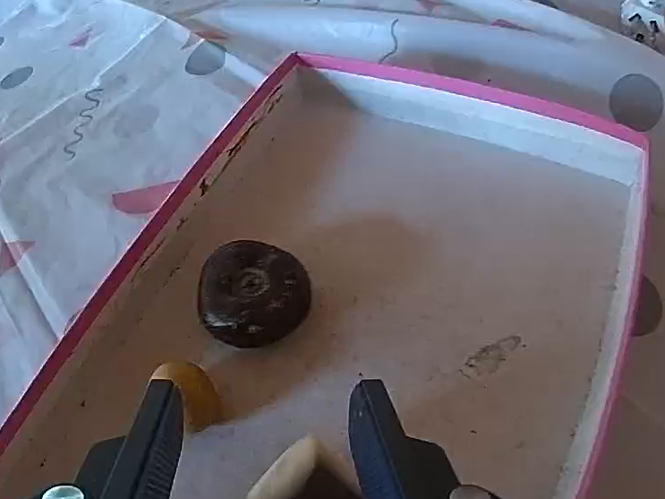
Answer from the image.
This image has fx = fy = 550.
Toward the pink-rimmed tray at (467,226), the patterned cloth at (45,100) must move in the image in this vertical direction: down.
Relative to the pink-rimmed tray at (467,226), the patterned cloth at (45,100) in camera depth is farther.
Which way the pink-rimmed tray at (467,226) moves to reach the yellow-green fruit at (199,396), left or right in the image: left.
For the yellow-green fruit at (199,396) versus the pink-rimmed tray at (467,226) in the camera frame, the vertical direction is down.
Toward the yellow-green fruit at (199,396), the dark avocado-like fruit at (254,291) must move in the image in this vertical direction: down.
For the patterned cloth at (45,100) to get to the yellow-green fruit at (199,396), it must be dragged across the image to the right.
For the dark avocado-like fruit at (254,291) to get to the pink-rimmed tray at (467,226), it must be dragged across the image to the right.
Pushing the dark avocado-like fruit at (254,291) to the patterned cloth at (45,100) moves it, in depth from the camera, farther
